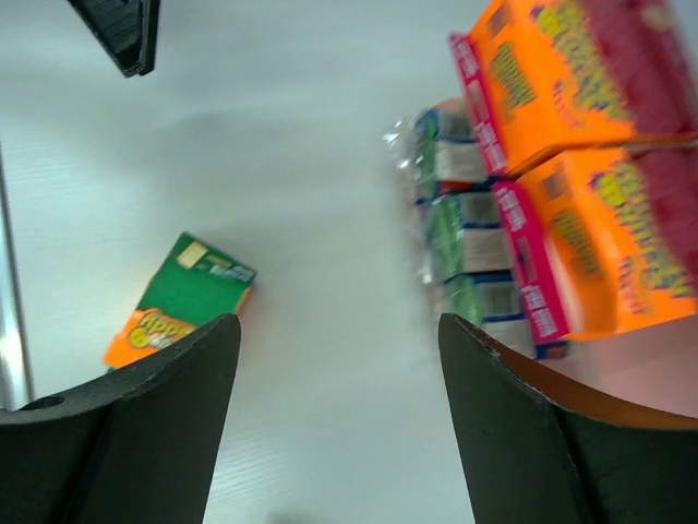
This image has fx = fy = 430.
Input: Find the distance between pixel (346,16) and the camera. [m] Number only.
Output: 0.497
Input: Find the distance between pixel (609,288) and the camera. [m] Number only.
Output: 0.225
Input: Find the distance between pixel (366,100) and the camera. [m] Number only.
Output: 0.480
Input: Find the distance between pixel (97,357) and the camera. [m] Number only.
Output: 0.352
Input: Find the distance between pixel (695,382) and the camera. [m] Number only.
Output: 0.277
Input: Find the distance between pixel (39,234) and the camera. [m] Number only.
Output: 0.360
